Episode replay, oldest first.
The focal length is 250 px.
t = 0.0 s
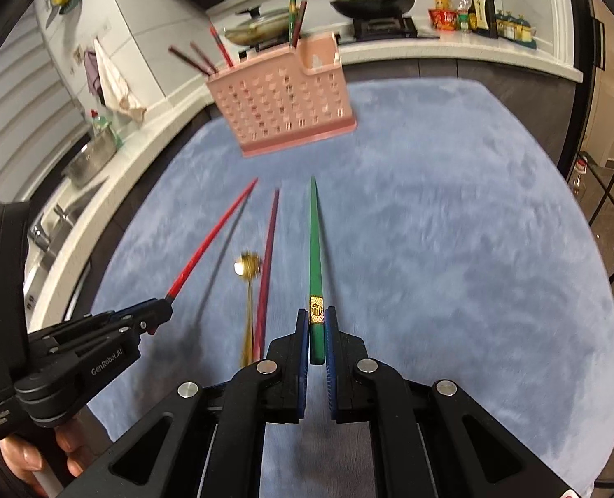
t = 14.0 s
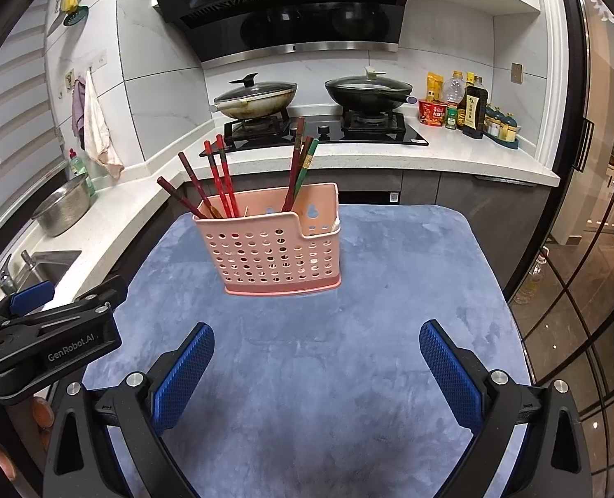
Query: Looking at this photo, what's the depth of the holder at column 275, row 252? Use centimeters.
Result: Its depth is about 32.7 centimeters.
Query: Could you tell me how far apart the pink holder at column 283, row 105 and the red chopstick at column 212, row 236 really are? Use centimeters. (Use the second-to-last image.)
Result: roughly 19.8 centimeters
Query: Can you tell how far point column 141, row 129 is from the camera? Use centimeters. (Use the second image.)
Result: Close to 65.1 centimeters.
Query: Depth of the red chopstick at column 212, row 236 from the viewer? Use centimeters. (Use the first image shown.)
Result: About 28.6 centimeters from the camera.
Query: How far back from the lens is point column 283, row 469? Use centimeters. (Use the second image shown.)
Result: About 19.6 centimeters from the camera.
